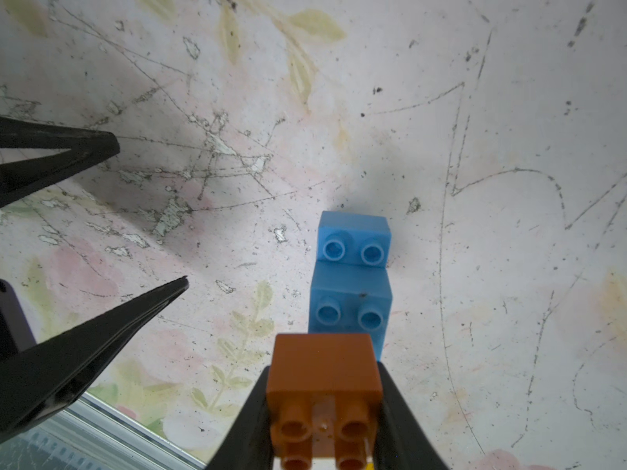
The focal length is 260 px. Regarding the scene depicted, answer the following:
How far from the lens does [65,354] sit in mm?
106

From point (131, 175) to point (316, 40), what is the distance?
5.60 inches

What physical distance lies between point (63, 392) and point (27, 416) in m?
0.032

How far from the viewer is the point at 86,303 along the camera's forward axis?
22.8 centimetres

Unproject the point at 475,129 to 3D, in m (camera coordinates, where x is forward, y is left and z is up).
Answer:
(0.142, -0.089, 0.054)

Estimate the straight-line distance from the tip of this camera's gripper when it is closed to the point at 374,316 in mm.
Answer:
29

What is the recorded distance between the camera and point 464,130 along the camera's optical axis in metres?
0.143

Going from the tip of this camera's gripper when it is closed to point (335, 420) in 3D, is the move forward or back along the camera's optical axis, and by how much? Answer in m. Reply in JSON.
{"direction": "back", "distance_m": 0.023}

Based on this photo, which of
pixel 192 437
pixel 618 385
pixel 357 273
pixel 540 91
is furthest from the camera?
pixel 192 437

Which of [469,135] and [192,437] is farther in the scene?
[192,437]

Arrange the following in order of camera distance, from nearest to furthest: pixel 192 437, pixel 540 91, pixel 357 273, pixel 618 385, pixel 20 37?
pixel 357 273 < pixel 540 91 < pixel 20 37 < pixel 618 385 < pixel 192 437

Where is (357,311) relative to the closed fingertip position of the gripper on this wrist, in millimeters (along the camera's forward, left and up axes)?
(6, -14, 22)

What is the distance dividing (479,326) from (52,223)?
0.323m

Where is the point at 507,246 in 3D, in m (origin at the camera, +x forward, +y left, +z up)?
(0.165, -0.124, -0.007)

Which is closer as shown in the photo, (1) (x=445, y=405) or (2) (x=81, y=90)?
(2) (x=81, y=90)

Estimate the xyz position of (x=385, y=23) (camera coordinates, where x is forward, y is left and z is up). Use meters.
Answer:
(0.130, -0.036, 0.099)

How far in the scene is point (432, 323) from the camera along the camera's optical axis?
0.194 m

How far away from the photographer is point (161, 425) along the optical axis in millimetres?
281

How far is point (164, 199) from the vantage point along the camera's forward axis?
7.17 inches

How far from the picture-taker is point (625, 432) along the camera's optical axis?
21.1 centimetres

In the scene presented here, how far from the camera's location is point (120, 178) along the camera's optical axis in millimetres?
180

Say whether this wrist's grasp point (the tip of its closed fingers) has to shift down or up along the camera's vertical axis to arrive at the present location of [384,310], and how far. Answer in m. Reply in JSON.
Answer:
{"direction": "up", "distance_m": 0.022}

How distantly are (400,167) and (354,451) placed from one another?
0.130 m

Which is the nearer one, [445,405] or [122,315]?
[122,315]

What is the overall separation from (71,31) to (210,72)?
8.2 cm

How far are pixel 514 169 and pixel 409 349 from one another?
0.138m

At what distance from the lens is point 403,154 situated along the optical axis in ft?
0.498
